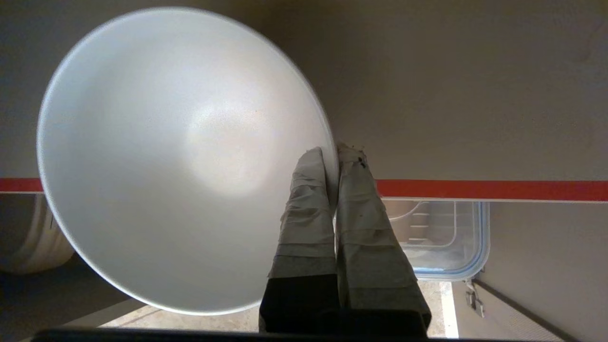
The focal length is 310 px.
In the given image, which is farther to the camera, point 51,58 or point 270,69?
point 51,58

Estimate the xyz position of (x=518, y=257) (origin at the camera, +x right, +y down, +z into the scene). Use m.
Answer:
(0.223, 0.090, 0.314)

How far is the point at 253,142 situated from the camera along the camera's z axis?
164 millimetres

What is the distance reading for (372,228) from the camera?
0.09 m

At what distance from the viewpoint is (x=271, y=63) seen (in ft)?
0.39

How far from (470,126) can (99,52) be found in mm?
178

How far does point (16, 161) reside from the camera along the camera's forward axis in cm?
21.2

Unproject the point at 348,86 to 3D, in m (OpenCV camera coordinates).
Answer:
(0.027, -0.051, 0.183)

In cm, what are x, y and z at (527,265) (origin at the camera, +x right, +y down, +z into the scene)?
(22.0, 9.4, 29.8)

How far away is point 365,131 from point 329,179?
2.94 inches

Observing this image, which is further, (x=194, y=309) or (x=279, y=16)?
(x=279, y=16)

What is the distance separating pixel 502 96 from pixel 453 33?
46 mm

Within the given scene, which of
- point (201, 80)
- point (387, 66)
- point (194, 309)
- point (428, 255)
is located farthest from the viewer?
point (428, 255)

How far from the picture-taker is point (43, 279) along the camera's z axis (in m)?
0.33

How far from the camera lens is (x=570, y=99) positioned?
0.16 metres

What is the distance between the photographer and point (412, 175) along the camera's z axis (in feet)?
0.54

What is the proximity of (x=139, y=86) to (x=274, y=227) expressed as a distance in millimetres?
91

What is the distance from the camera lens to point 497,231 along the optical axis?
1.181 feet

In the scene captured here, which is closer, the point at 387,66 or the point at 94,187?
the point at 94,187

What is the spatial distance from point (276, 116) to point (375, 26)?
0.297ft

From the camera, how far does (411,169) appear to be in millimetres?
167

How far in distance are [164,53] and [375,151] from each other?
11.6cm

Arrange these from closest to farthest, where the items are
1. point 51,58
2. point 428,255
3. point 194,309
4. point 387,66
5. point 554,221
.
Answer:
point 194,309 → point 387,66 → point 51,58 → point 554,221 → point 428,255
